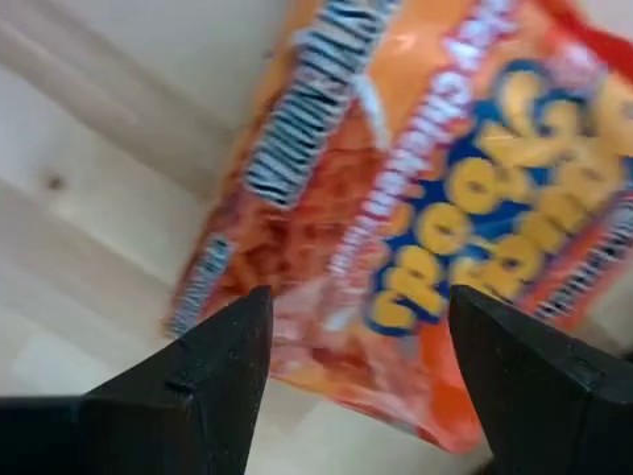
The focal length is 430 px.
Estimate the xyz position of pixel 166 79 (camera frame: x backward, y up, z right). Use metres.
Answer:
(-0.126, 0.046, -0.044)

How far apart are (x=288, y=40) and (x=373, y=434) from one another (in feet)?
0.50

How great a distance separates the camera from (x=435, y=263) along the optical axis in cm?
10.7

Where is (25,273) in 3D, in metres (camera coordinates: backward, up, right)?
(-0.150, -0.013, -0.100)

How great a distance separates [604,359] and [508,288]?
4.3 centimetres

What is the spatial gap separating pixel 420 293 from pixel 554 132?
1.96 inches

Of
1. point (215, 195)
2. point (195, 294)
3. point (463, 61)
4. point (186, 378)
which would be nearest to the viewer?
point (186, 378)

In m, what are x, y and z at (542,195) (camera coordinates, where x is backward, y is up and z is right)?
(-0.101, 0.010, 0.055)

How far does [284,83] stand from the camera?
0.316ft

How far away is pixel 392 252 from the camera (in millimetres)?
104

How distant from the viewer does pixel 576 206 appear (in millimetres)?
103

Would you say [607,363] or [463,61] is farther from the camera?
[463,61]

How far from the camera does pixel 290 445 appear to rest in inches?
7.06

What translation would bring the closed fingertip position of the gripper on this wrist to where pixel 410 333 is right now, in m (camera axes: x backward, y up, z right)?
(-0.006, -0.007, 0.011)

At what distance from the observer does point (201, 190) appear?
0.14 meters

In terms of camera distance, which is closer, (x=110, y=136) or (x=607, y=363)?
(x=607, y=363)

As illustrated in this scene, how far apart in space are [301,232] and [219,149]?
4.9cm

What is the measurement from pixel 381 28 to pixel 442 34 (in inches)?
0.52

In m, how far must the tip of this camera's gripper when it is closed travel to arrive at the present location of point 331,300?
0.01

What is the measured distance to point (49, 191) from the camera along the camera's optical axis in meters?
0.14

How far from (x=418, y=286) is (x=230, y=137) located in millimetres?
72

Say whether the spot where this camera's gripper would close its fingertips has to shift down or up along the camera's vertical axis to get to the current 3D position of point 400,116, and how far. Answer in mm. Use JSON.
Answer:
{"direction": "up", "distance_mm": 45}

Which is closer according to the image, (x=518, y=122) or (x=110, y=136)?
(x=518, y=122)

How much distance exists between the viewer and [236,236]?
106 millimetres

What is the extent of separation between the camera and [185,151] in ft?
0.44

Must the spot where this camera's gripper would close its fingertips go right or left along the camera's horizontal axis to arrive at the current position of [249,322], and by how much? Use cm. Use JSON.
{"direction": "left", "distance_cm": 2.7}

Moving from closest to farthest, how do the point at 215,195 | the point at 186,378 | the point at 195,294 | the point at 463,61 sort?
the point at 186,378 < the point at 463,61 < the point at 195,294 < the point at 215,195
